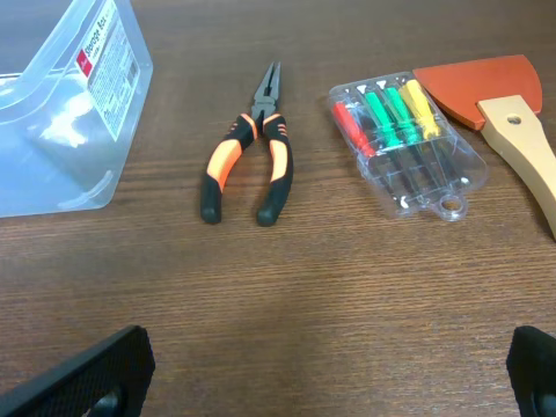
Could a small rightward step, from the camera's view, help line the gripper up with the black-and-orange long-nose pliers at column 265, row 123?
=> No
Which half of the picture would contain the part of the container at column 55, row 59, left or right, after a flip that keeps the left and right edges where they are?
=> Left
